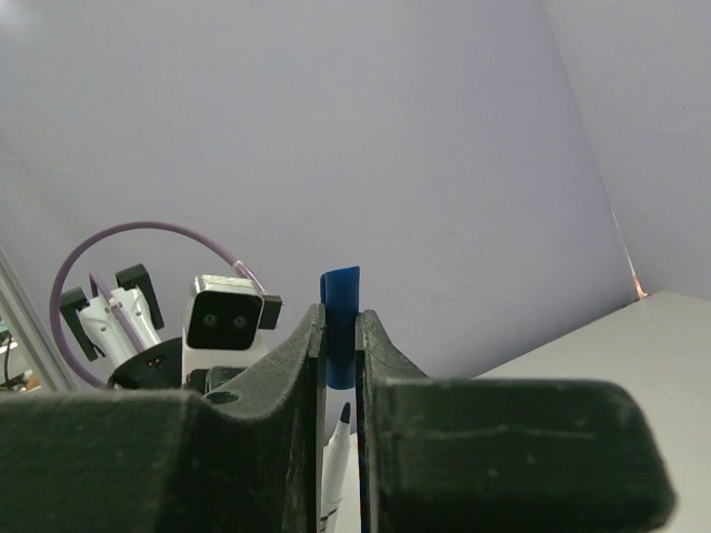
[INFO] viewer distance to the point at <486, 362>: 0.837 m
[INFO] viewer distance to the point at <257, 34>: 0.697 m
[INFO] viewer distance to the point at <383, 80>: 0.738 m
